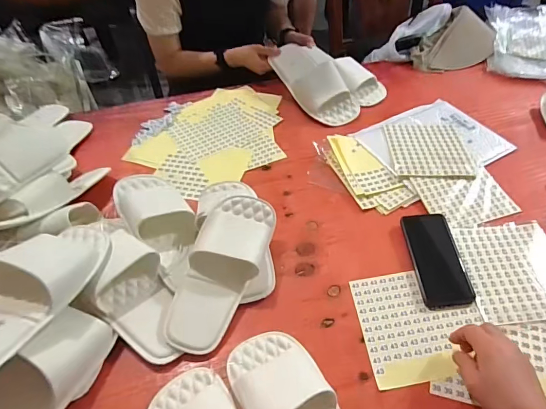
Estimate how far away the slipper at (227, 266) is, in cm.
53.6
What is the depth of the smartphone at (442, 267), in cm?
59.3
